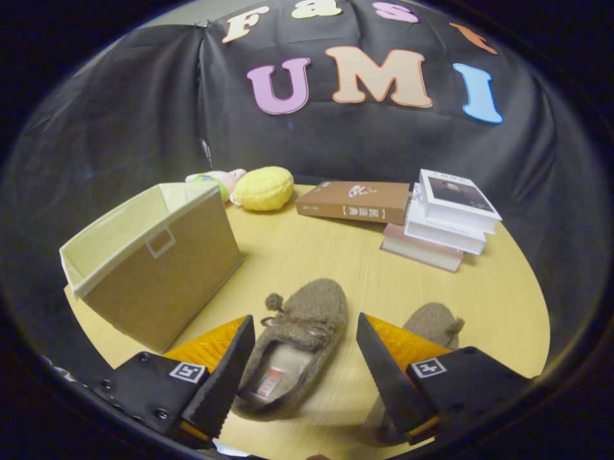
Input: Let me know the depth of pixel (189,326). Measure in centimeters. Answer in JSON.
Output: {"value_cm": 26.3}
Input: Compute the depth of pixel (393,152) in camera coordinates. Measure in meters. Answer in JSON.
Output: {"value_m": 0.689}
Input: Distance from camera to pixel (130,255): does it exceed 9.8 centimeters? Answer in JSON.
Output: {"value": true}
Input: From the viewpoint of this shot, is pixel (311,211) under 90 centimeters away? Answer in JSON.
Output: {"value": true}
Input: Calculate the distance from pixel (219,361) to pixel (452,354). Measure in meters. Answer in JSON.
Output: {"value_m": 0.113}
